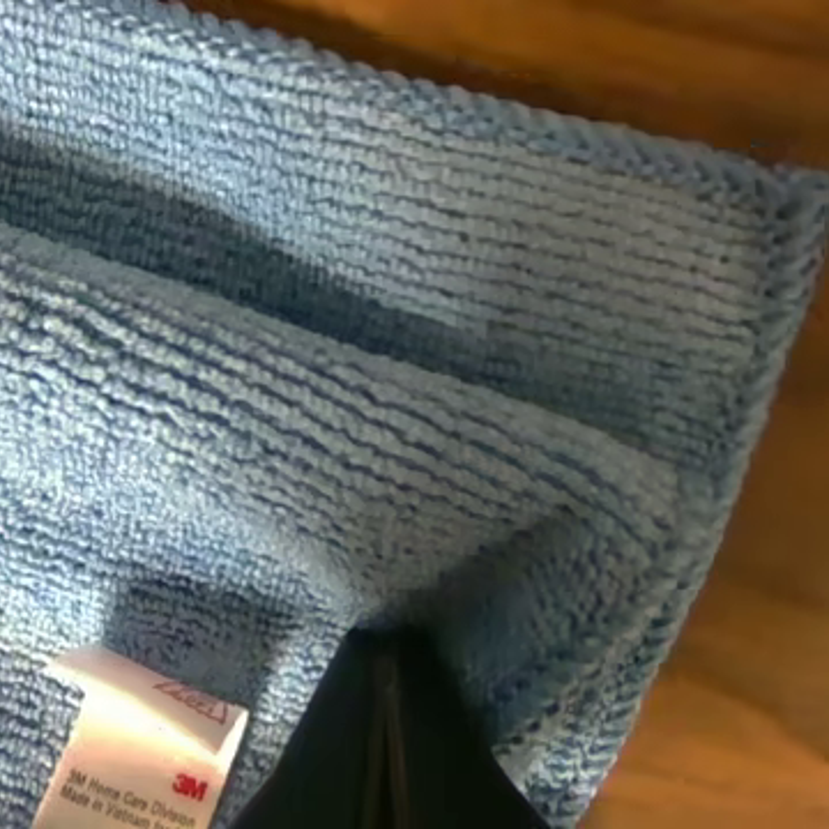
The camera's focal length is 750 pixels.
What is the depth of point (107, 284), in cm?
8.2
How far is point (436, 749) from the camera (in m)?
0.063
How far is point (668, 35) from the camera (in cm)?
7.1
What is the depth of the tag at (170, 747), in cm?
10.6
